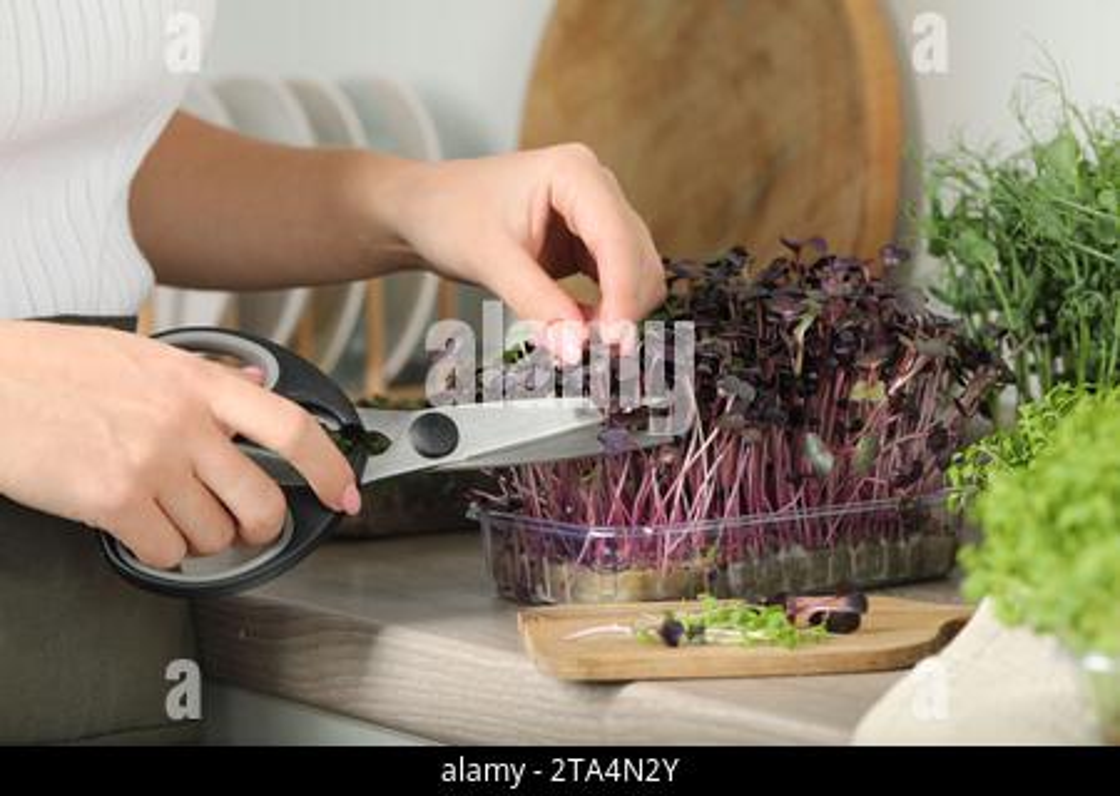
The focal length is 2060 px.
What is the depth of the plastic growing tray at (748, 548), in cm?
110.3
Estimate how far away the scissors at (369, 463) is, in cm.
103.9
